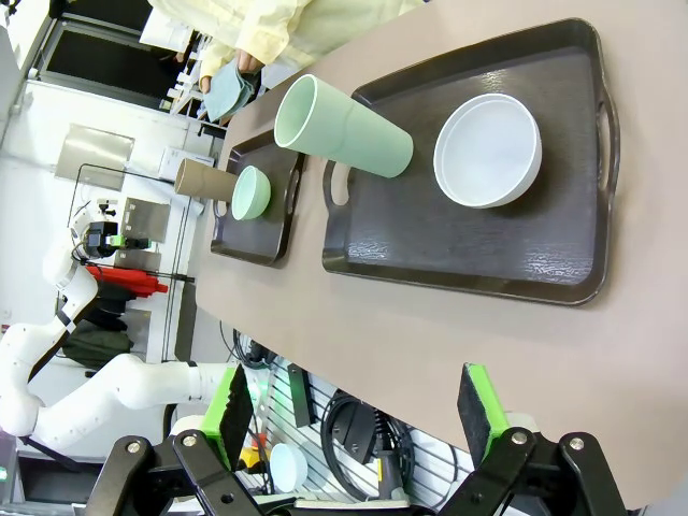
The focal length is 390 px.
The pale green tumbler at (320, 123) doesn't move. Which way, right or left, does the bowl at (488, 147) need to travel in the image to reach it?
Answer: left
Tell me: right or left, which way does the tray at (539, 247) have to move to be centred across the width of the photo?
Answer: left
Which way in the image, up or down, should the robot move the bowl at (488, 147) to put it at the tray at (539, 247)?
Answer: down
